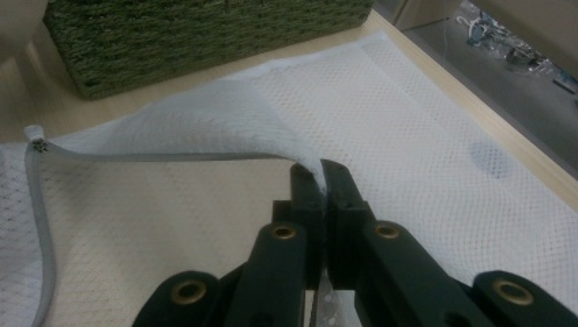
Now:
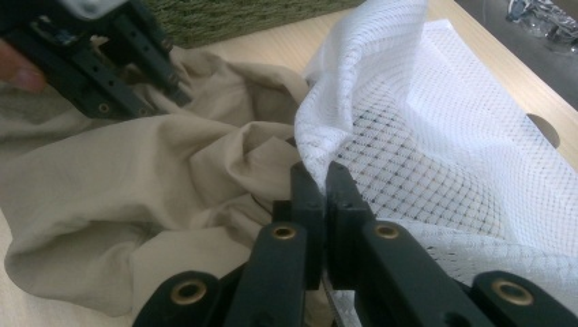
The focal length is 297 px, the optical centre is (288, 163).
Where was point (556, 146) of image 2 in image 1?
[506, 175]
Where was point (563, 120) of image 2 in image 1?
[513, 148]
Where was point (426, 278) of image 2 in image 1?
on the gripper
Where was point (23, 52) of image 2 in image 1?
out of view
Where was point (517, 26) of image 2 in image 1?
[477, 49]
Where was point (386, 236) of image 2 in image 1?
on the gripper
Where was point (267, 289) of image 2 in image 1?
on the gripper
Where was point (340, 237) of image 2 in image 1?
on the gripper
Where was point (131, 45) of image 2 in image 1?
moved
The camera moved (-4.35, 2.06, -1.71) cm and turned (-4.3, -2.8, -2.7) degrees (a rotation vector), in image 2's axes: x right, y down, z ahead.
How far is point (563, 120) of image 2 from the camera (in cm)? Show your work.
Same point in image 1: (513, 148)
Lens distortion: small
With the camera's turn undone = (513, 148) rotated by (4.3, 2.8, 2.7) degrees = (539, 136)
Disparity in x = 539 - 563 = -24 px
Pixels from centre = 539 - 288 = 251 px
Depth = (focal length * move right - pixels from centre * move ahead) / disparity = (297 * (-4.35) - 251 * (-1.71)) / (-24) = (-1291.95 - (-429.21)) / (-24) = -862.74 / (-24) = 35.9 cm
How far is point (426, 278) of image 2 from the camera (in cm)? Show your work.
Same point in image 1: it moves with the camera, so can't triangulate
Estimated depth: about 5.4 cm
